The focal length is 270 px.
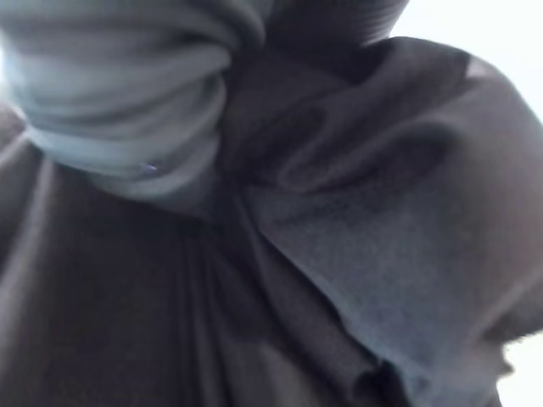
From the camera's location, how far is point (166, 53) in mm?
50

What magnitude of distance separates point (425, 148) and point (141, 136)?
0.192 feet

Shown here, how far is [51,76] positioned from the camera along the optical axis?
49 mm

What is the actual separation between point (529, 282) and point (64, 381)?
8.5 centimetres

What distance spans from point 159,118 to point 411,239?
5.6cm

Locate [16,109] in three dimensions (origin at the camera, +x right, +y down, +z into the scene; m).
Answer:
(-0.053, -0.023, 0.058)

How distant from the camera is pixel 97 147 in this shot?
5.9cm

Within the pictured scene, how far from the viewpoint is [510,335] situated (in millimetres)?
48

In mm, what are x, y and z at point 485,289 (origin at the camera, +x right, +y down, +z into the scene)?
(39, 13, 46)

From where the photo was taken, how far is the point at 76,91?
1.99 inches

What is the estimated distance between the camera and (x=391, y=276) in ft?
0.170

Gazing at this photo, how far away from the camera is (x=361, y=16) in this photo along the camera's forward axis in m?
0.073

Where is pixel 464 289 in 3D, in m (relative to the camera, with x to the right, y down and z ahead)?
(0.036, 0.013, 0.047)

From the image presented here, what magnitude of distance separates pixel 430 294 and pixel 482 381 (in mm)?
19

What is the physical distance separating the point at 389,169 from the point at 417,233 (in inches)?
0.55

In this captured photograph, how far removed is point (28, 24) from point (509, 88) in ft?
0.307

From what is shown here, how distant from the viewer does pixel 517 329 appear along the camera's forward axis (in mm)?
47

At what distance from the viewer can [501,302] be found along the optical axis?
0.045 meters
